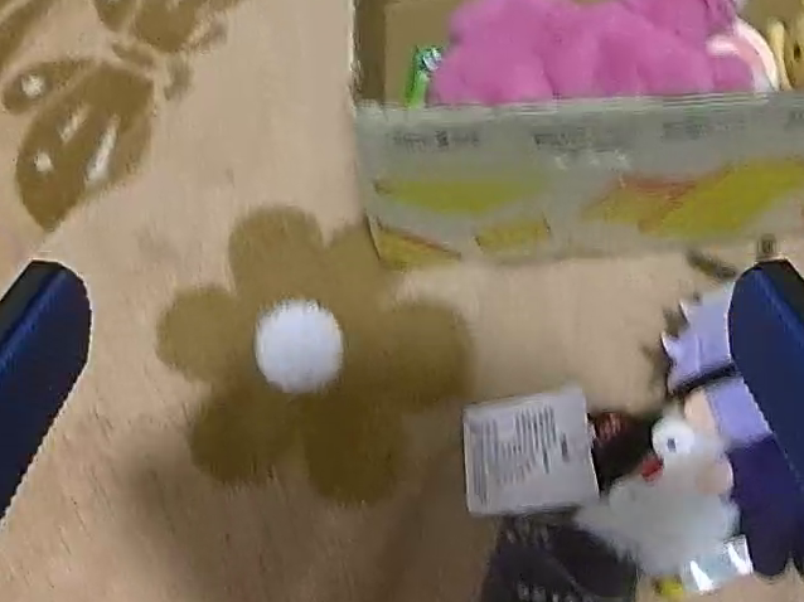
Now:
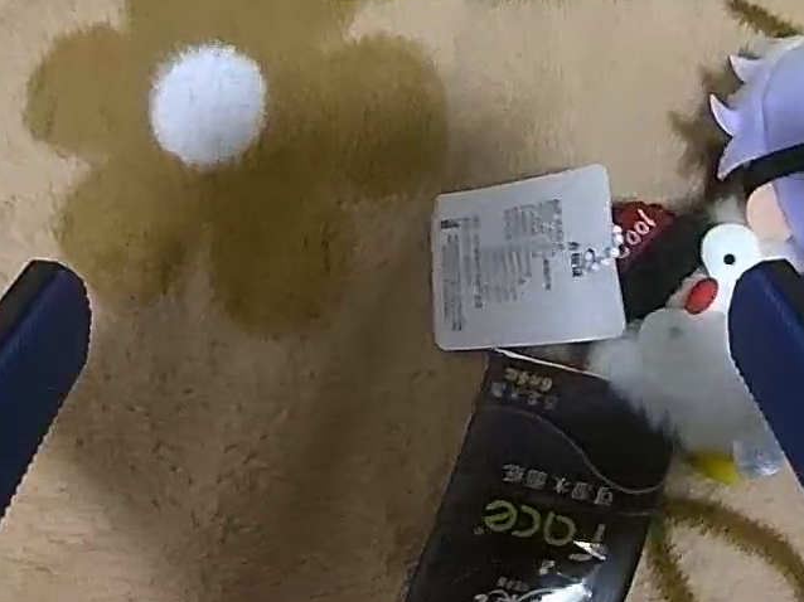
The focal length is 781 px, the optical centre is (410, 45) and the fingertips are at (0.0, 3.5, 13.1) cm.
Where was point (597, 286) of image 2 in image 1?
[580, 468]
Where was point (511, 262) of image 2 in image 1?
[519, 452]
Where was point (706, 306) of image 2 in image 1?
[656, 476]
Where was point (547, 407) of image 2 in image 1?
[546, 547]
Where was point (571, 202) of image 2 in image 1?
[561, 410]
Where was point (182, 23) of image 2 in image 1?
[276, 285]
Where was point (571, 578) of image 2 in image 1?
out of view
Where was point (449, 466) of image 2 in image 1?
[477, 591]
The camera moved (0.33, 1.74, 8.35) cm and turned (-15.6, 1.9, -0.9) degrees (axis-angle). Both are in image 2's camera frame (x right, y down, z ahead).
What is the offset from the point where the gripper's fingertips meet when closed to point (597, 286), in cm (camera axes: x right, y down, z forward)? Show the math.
Match in image 1: (580, 468)
Lens distortion: too large to triangulate
Estimated depth ≈ 16.2 cm
Right of the camera ≈ 4.1 cm
Down from the camera ≈ 5.3 cm
Offset = (right, down, depth) - fingertips = (4.1, 5.3, 16.2) - (0.0, 3.5, 13.1) = (4.1, 1.8, 3.1) cm
Between the fingers? no
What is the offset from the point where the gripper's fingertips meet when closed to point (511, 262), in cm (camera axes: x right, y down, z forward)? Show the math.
Match in image 1: (519, 452)
Lens distortion: too large to triangulate
Estimated depth ≈ 17.8 cm
Right of the camera ≈ 2.4 cm
Down from the camera ≈ 5.1 cm
Offset = (right, down, depth) - fingertips = (2.4, 5.1, 17.8) - (0.0, 3.5, 13.1) = (2.4, 1.6, 4.7) cm
Between the fingers? no
